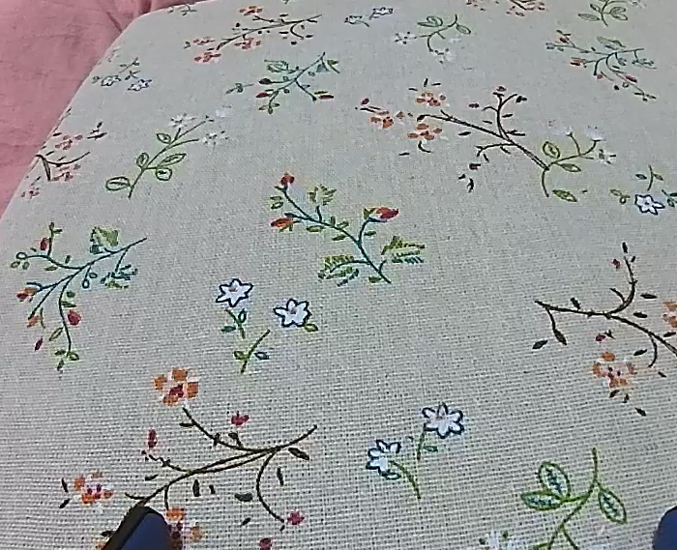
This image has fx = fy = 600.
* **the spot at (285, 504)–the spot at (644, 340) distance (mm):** 93
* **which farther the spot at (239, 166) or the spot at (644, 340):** spot at (239, 166)
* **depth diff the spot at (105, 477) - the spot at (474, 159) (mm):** -58
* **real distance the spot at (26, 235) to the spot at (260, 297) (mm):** 92
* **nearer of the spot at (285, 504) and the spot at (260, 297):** spot at (285, 504)
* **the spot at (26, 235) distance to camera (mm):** 181
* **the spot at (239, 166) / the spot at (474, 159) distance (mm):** 74
